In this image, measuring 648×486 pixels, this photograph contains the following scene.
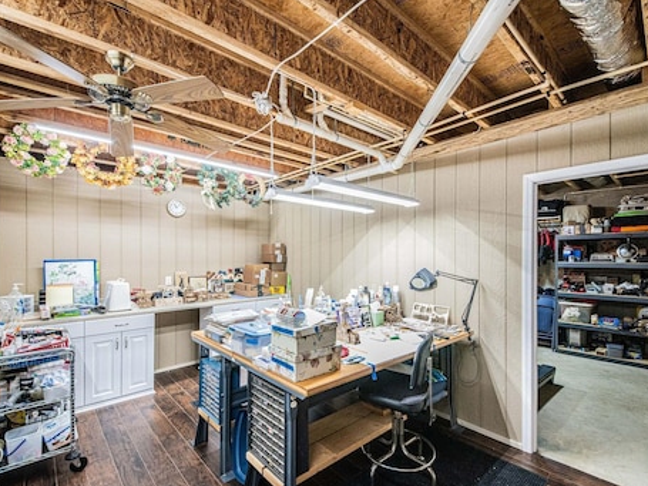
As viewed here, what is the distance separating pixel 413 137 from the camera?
99.2 inches

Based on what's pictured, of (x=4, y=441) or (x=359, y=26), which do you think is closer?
(x=359, y=26)

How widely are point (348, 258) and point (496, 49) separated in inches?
109

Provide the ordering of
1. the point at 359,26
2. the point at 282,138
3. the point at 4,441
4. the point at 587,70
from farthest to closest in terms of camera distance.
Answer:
1. the point at 282,138
2. the point at 587,70
3. the point at 4,441
4. the point at 359,26

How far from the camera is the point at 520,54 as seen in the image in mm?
1947

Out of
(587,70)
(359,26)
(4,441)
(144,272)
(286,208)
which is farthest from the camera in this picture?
(286,208)

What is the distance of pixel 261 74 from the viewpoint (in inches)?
96.5

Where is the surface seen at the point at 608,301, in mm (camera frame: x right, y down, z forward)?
(4684, 982, 5553)

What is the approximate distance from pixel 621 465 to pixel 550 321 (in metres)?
3.71

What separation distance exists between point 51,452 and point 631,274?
779 cm

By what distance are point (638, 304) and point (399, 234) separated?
4489mm

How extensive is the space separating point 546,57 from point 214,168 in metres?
3.30

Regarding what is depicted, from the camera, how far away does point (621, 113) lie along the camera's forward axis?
94.7 inches

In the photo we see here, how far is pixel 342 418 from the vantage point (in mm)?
2454

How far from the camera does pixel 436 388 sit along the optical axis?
2387 millimetres

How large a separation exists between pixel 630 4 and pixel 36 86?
11.2ft

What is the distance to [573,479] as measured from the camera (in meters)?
2.40

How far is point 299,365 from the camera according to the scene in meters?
1.83

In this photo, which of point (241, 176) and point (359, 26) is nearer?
point (359, 26)

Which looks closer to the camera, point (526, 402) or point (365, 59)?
point (365, 59)

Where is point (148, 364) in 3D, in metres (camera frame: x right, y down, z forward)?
(-2.06, 1.42, 3.71)

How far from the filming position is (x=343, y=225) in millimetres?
4502

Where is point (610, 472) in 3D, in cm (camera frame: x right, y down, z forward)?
(214, 173, 248)
